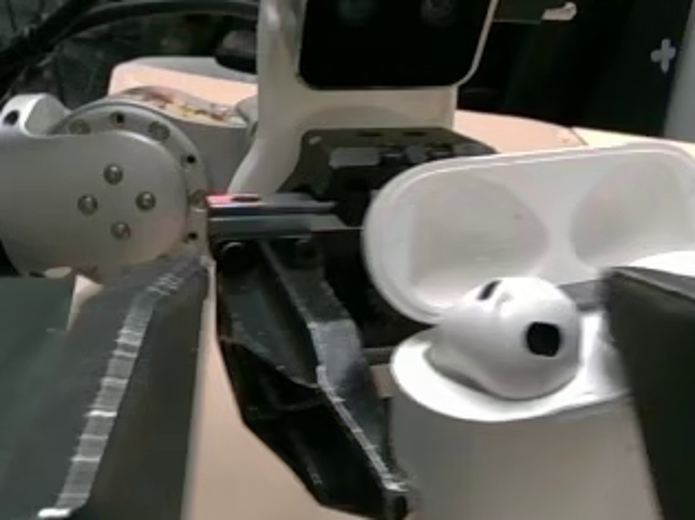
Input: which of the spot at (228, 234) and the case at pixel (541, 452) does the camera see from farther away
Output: the spot at (228, 234)
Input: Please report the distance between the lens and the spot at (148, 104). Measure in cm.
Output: 25.7 centimetres
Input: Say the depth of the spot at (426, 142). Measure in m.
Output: 0.194 metres
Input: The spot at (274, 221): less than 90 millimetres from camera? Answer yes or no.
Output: no
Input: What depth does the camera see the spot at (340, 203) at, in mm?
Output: 173 millimetres
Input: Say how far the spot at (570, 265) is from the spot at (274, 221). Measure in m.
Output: 0.063 metres
